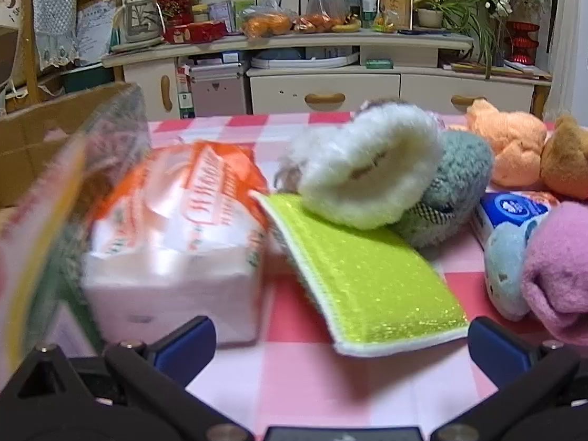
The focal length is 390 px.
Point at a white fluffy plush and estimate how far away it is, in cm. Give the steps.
Position in the image: (358, 174)
Endpoints: (301, 195), (440, 143)
Span in pixels = sqrt((440 - 301)**2 + (195 - 143)**2) = 148 px
Physical span ~ 7.5 cm
Distance from the camera = focal length * physical span / span in pixels = 390 * 7.5 / 148 = 19.8 cm
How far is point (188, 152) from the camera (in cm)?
20.9
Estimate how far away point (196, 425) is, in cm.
6.2
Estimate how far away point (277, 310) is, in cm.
21.0
